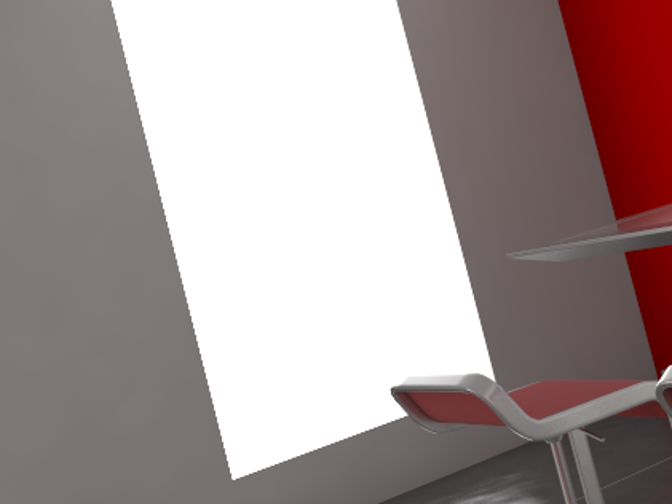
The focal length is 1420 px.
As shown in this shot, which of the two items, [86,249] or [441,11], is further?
[441,11]

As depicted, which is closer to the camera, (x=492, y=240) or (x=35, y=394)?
(x=35, y=394)

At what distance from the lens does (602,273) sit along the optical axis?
21.8ft

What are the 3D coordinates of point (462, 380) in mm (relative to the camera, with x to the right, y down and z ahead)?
(237, 239, 2670)

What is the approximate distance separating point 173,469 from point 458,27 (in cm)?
233

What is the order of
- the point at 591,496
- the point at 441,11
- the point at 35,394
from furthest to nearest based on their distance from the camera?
the point at 441,11 > the point at 35,394 > the point at 591,496

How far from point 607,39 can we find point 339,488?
2367 mm

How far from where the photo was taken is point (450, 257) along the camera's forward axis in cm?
636

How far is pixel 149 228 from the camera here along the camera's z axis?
5605 mm

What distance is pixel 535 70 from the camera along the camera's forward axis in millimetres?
6567

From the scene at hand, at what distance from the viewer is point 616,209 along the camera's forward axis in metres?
6.68

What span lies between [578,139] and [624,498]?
87.5 inches

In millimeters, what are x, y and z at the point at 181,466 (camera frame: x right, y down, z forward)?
(-583, 813, 5579)

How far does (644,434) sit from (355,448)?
3.90 ft

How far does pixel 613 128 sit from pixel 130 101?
2308 millimetres

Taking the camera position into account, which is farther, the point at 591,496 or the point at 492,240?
the point at 492,240

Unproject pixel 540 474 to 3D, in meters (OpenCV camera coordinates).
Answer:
(0.81, 0.88, 5.65)

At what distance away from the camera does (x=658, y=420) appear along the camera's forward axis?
603 centimetres

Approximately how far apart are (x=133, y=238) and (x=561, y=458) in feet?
9.85

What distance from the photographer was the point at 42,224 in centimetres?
541

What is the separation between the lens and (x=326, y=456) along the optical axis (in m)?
5.87

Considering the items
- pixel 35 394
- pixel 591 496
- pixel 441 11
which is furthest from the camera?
pixel 441 11

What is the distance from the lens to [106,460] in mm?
5444
